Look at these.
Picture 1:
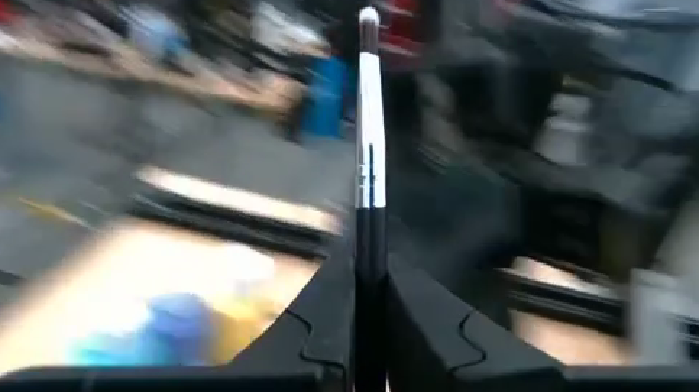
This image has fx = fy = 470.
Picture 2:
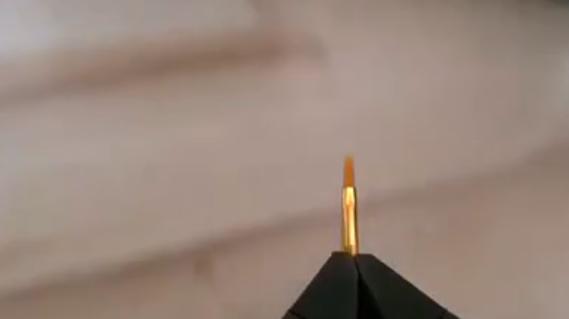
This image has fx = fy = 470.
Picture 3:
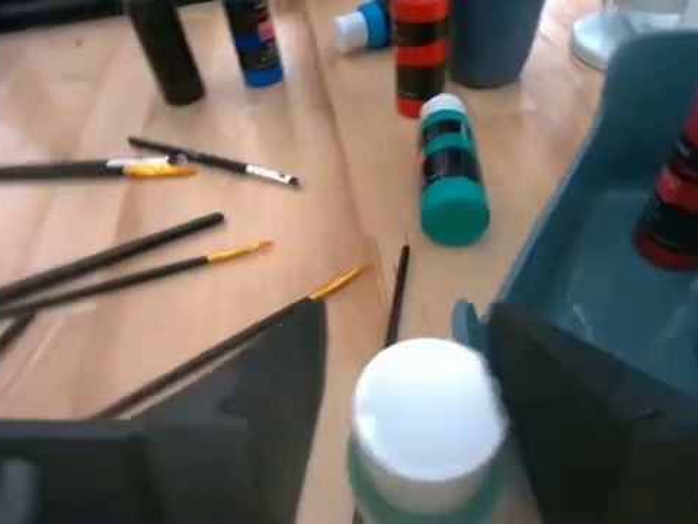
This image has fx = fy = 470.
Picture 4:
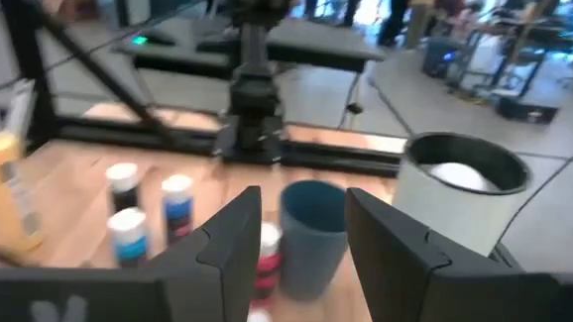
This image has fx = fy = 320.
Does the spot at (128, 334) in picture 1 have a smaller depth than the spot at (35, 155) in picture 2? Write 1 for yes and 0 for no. 0
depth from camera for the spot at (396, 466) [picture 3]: 3.1 inches
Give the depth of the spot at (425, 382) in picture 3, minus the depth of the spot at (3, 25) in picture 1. -75.6 inches
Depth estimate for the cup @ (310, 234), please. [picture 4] 11.4 inches
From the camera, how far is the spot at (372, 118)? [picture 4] 124.2 inches
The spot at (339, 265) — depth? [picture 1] 3.8 inches
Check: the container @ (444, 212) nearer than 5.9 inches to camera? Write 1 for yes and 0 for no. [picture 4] 0
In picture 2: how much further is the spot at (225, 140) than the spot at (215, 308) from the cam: 1.2 inches
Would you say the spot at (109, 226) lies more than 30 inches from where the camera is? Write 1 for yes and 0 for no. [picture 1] 0
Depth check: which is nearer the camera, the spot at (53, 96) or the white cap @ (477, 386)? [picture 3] the white cap @ (477, 386)
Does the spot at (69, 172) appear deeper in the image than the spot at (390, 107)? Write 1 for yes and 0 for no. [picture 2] 0
